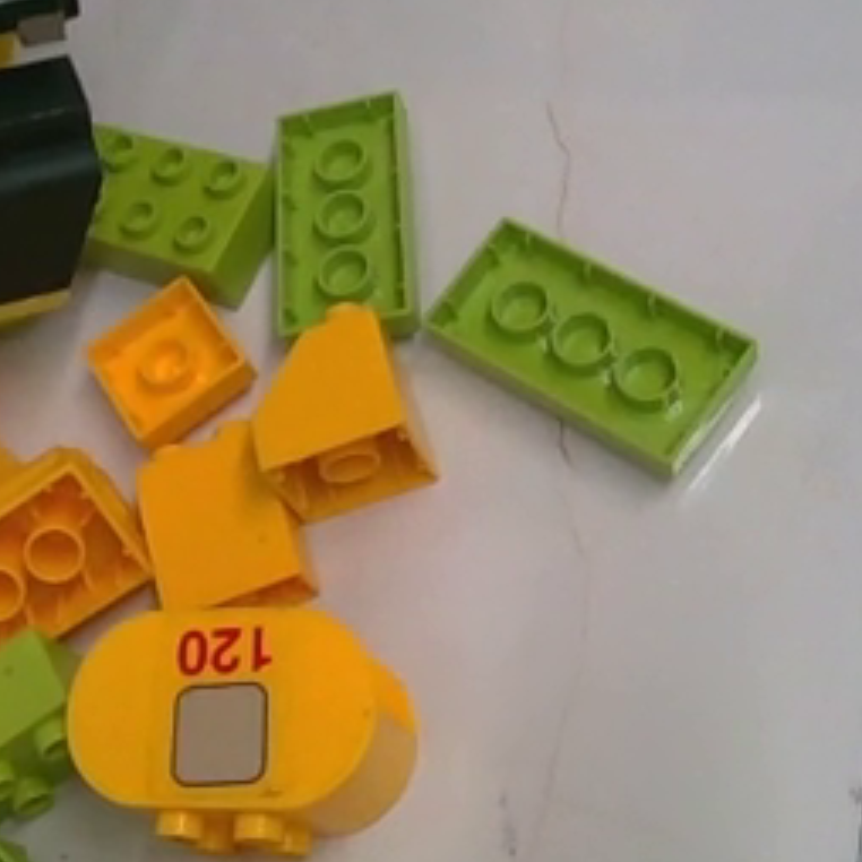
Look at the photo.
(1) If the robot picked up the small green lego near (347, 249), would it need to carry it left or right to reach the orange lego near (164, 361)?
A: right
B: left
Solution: B
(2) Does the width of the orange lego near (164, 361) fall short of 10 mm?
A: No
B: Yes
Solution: A
